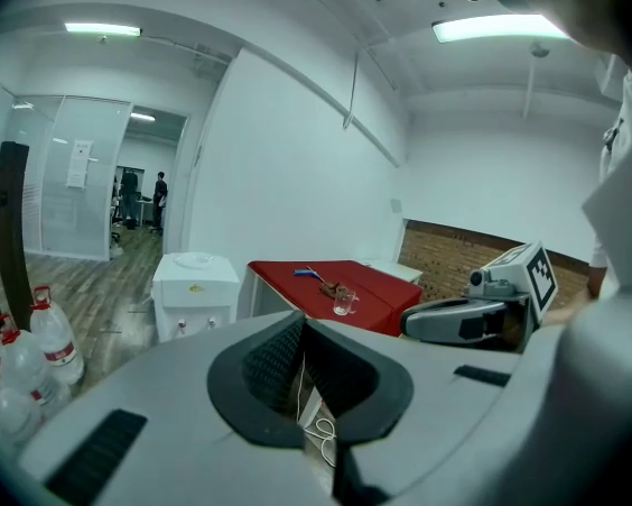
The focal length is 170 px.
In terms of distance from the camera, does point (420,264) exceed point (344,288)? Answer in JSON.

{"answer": true}

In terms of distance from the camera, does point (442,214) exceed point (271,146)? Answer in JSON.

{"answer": true}

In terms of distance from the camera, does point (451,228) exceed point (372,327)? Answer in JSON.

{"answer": true}

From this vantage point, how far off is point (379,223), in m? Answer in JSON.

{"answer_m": 2.11}

